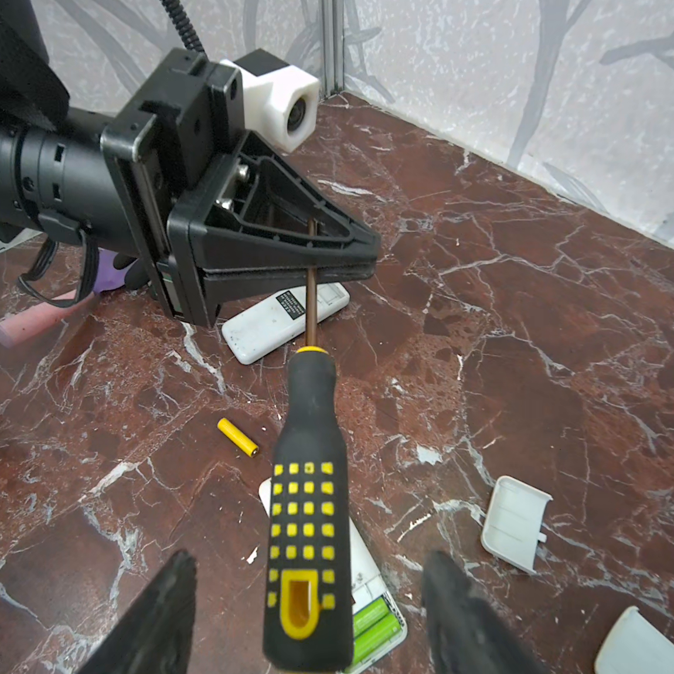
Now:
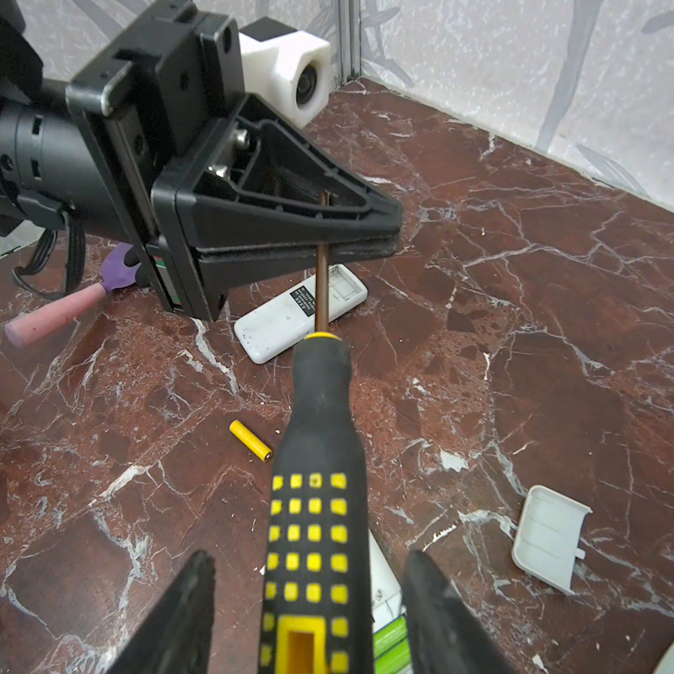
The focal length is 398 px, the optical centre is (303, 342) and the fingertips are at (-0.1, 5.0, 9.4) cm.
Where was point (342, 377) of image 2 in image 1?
[330, 384]
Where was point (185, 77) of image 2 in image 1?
[198, 122]
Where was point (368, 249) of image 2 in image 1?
[350, 272]
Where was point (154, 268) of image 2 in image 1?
[161, 281]
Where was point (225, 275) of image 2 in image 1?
[225, 290]
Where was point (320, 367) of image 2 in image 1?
[311, 376]
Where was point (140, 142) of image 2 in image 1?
[158, 178]
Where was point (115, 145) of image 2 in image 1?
[137, 181]
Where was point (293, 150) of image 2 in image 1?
[288, 184]
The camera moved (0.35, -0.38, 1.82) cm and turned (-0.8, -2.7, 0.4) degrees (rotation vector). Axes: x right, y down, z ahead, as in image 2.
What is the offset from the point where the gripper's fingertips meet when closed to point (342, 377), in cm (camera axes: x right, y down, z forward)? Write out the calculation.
In image 1: (330, 384)
Lens distortion: small
Without the rotation = (330, 384) rotated by (0.8, 2.7, -0.4) degrees = (349, 378)
Shift in x = 349 − 342 = 7 px, too small to triangulate
Estimated depth ≈ 11.6 cm
Right of the camera = (x − centre x) × depth / focal length = (342 − 303) × 11.6 / 398 = 1.1 cm
Down from the camera = (y − centre y) × depth / focal length = (377 − 342) × 11.6 / 398 = 1.0 cm
Offset = (right, down, depth) − fingertips = (1.1, 1.0, 11.6) − (-0.1, 5.0, 9.4) = (1.2, -4.0, 2.2) cm
Would the fingertips close on that exact spot? no
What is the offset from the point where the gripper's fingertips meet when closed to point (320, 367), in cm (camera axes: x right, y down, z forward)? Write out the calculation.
In image 1: (311, 376)
Lens distortion: small, but non-square pixels can throw off triangulation
Estimated depth ≈ 11.6 cm
Right of the camera = (x − centre x) × depth / focal length = (320 − 303) × 11.6 / 398 = 0.5 cm
Down from the camera = (y − centre y) × depth / focal length = (367 − 342) × 11.6 / 398 = 0.7 cm
Offset = (right, down, depth) − fingertips = (0.5, 0.7, 11.6) − (-0.1, 5.0, 9.4) = (0.6, -4.3, 2.2) cm
Would the fingertips close on that exact spot? no
